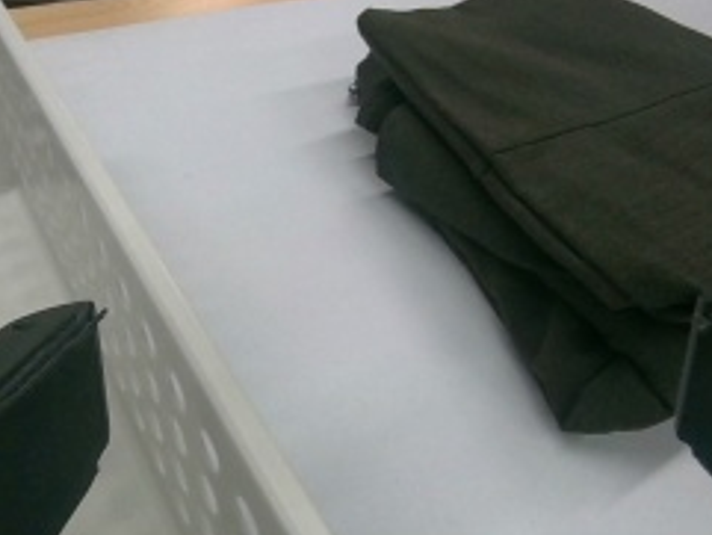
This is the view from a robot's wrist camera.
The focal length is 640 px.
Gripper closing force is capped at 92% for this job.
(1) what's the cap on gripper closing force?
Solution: Closing force is capped at 92%.
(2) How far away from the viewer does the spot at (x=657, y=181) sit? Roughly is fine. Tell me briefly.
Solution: Depth: 0.23 meters.
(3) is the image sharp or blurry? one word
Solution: Blurry
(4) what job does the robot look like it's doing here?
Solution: It looks like it's handling folded dark cloth items next to a basket, probably sorting or packing them.
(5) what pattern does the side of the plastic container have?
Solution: It has rows of rounded holes through it.
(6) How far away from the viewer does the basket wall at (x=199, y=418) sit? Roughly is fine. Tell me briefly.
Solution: Around 0.12 meters.
